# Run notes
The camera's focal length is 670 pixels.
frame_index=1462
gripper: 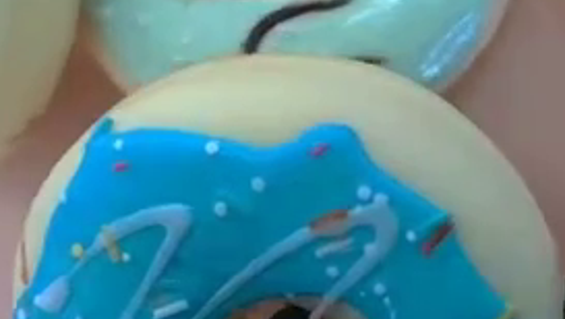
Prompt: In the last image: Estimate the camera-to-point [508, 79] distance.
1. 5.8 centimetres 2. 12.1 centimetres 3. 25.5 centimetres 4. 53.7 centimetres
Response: 2. 12.1 centimetres

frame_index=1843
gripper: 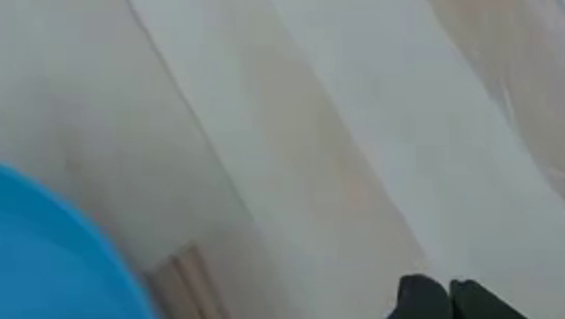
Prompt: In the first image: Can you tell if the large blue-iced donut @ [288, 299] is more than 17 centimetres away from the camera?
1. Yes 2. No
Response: 2. No

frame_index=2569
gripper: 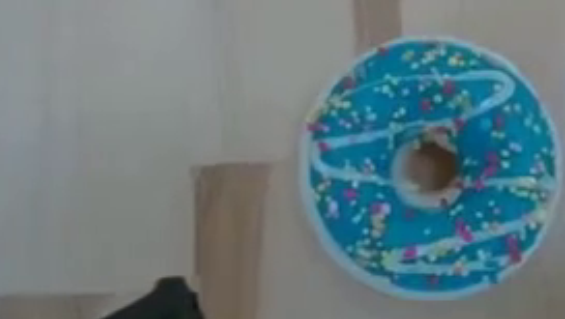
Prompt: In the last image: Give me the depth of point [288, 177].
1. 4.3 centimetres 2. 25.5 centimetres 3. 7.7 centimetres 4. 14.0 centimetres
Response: 4. 14.0 centimetres

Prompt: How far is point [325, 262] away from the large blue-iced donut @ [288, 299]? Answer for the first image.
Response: 0.8 centimetres

